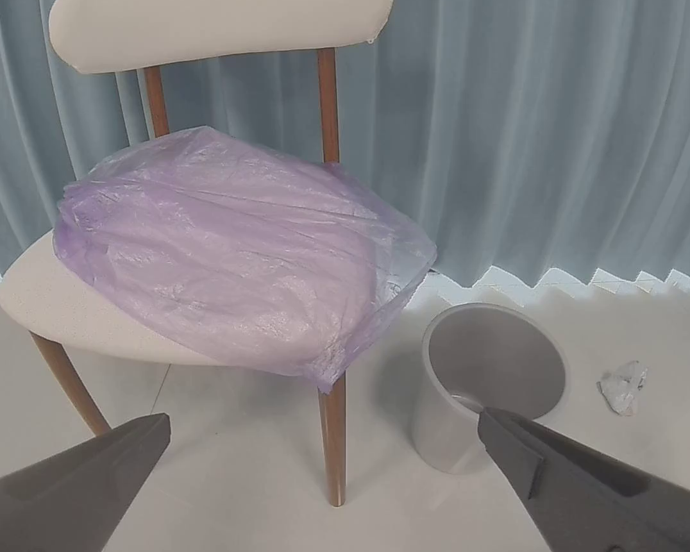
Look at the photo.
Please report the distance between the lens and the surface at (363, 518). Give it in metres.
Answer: roughly 0.484 metres
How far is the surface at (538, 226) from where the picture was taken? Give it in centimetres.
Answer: roughly 81.9 centimetres
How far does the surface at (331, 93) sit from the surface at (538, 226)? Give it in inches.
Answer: roughly 25.9 inches
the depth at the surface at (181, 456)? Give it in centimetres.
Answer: roughly 54.0 centimetres
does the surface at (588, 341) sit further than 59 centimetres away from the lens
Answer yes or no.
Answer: yes
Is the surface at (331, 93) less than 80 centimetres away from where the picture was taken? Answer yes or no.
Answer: yes
